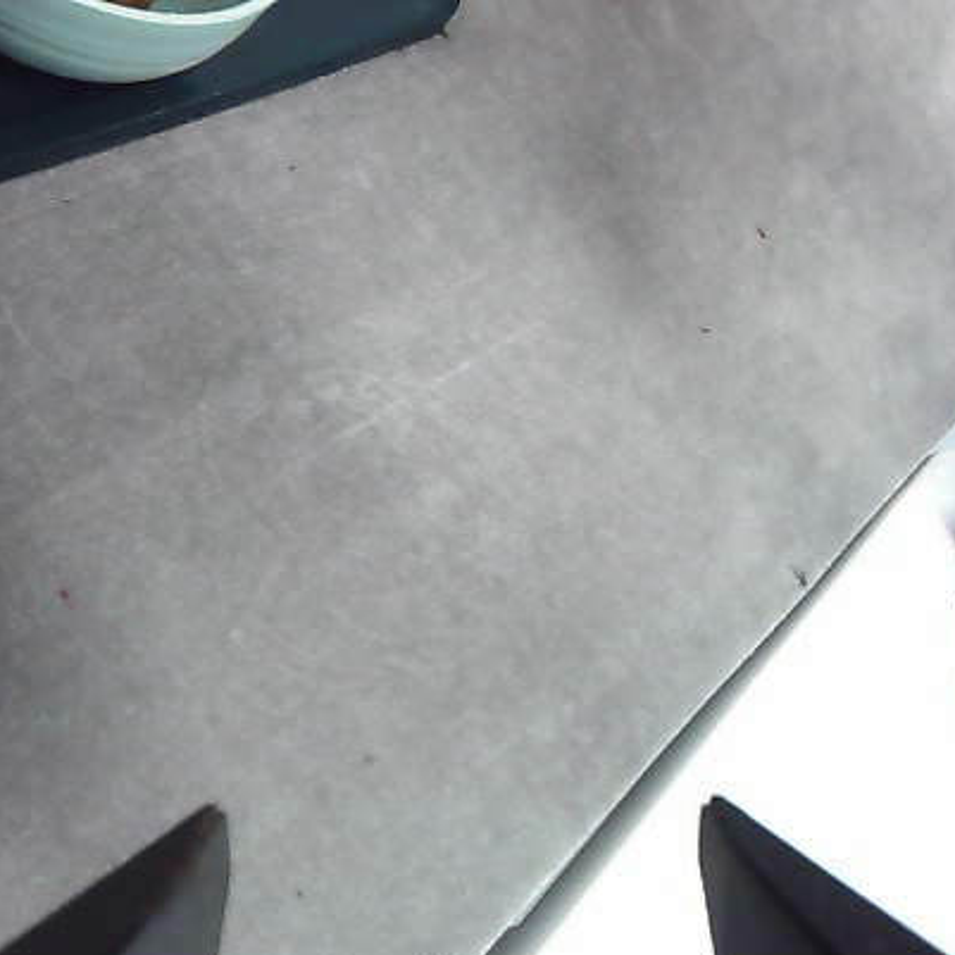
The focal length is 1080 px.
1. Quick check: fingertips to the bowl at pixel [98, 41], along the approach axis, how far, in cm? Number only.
19.6
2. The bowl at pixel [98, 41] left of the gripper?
Yes.
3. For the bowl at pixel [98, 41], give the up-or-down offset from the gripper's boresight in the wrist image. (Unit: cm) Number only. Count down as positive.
-10.0
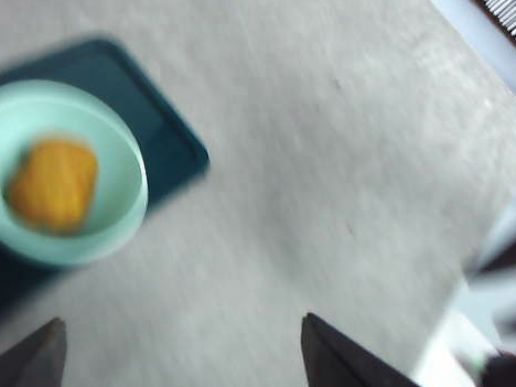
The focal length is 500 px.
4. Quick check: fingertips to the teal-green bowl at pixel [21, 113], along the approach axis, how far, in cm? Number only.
25.5
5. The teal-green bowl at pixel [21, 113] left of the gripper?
Yes.
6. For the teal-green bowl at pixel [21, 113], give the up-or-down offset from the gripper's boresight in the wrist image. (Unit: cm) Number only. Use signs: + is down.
-1.1
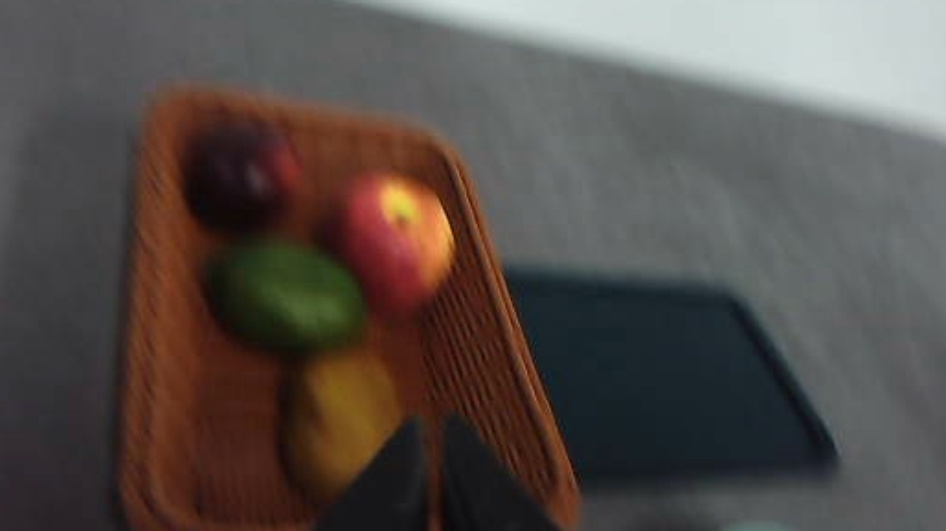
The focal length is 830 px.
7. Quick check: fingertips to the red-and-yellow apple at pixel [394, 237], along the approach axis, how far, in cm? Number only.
30.8
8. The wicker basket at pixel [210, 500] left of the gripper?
Yes.
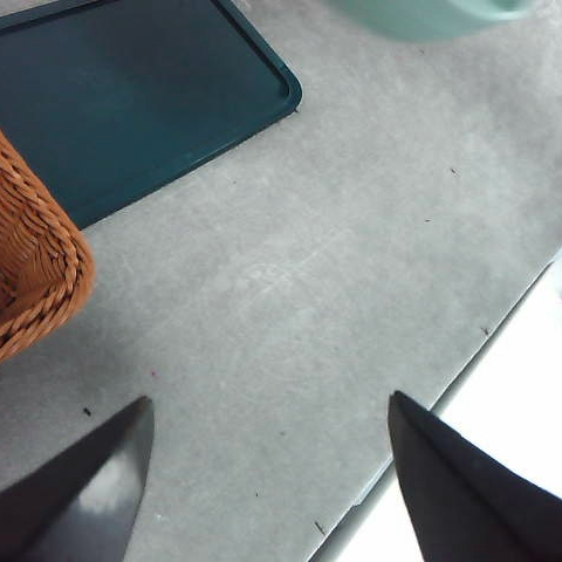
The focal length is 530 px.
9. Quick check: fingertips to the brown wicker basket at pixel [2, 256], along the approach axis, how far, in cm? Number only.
18.4
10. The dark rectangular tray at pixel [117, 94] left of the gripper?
Yes.
